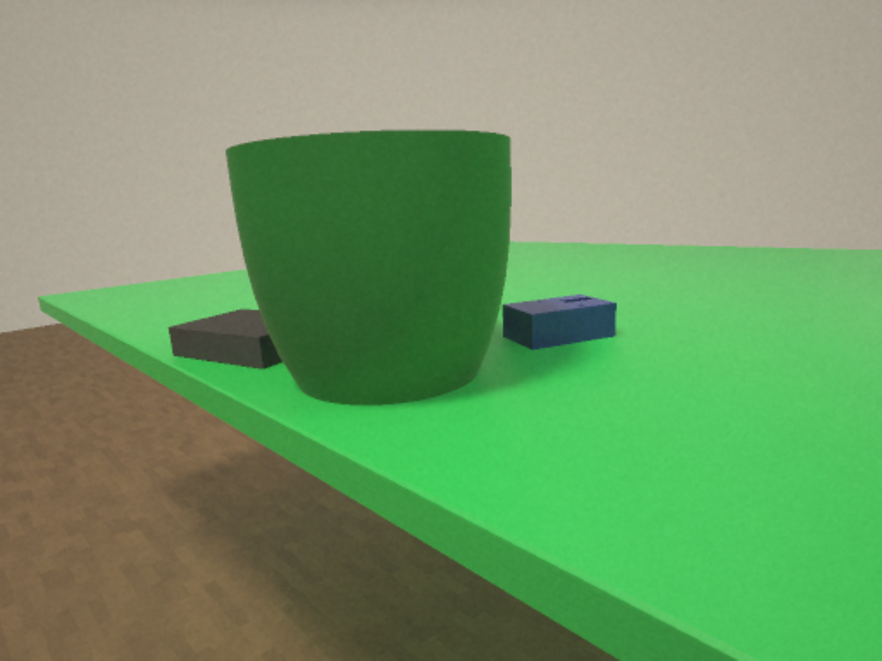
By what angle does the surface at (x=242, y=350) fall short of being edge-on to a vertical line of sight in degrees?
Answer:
Around 0°.
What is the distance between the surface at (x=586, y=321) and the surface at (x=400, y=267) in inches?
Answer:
Around 9.6 inches.
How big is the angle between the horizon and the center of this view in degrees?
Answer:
Around 13°.
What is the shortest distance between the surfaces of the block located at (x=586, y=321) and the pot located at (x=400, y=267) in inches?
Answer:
Around 1.8 inches.
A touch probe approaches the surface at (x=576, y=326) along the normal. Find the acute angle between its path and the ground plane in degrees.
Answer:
Around 0°.
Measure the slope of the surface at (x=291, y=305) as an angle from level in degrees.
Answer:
Around 80°.
